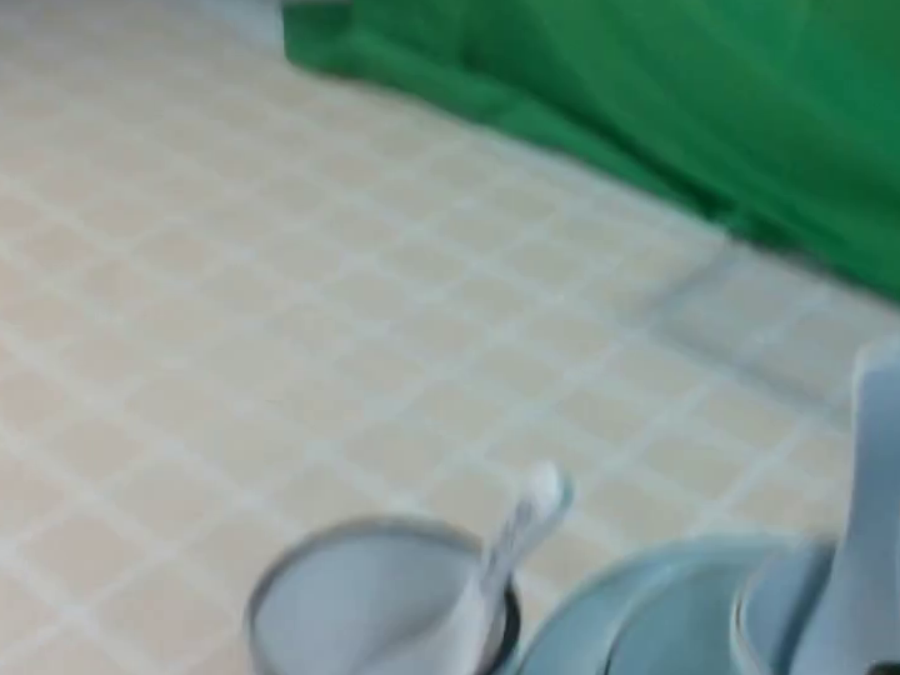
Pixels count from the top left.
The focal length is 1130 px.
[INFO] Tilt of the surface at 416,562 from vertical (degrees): 24
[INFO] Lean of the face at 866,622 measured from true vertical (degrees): 32
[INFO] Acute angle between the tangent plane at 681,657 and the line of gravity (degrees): 43
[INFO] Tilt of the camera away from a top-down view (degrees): 52
